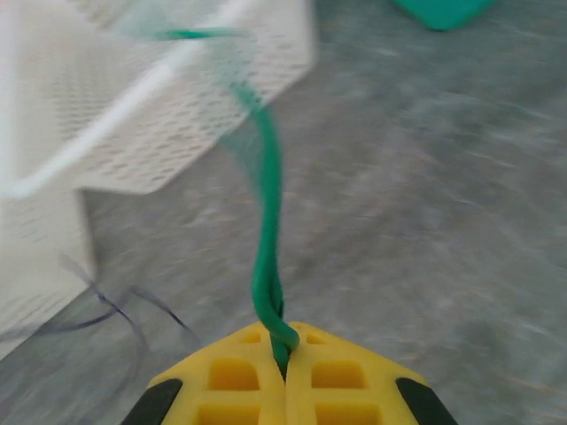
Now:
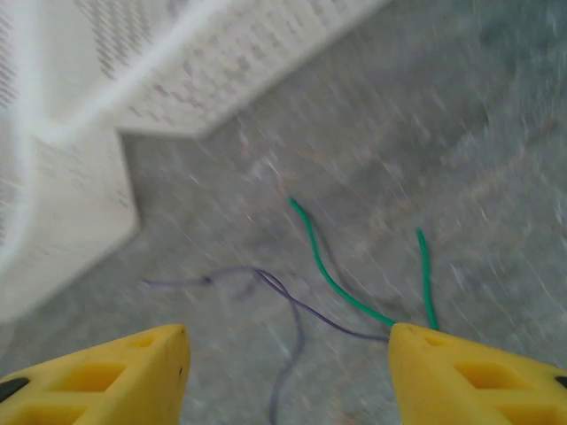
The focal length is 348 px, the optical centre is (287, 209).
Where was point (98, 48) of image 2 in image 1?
[65, 124]
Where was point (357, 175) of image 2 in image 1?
[281, 212]
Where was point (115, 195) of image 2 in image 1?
[73, 249]
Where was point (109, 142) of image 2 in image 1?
[71, 205]
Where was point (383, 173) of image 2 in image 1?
[301, 208]
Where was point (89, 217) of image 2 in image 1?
[47, 267]
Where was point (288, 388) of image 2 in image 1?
hidden
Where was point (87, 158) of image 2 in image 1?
[48, 216]
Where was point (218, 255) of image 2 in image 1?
[167, 295]
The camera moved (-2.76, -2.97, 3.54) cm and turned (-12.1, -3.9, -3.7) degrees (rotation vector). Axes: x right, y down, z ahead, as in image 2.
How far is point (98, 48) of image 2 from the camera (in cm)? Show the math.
In image 1: (65, 124)
Lens distortion: small
Without the rotation = (65, 124) rotated by (12.1, 3.9, 3.7) degrees = (89, 32)
Shift in y = 32 - 48 = -16 px
Pixels from centre = 32 - 209 = -177 px
Depth = (focal length * move down - pixels from centre * move ahead) / shift = (348 * (-2.97) - (-177) * 3.54) / (-16) = (-1033.56 - (-626.58)) / (-16) = -406.98 / (-16) = 25.4 cm
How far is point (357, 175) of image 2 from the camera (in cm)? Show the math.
In image 1: (281, 212)
Lens distortion: small
Without the rotation = (281, 212) rotated by (12.1, 3.9, 3.7) degrees = (307, 138)
Shift in x = 307 - 357 = -50 px
Pixels from centre = 307 - 287 = 20 px
Depth = (focal length * move right - pixels from centre * move ahead) / shift = (348 * (-2.76) - 20 * 3.54) / (-50) = (-960.48 - 70.8) / (-50) = -1031.28 / (-50) = 20.6 cm
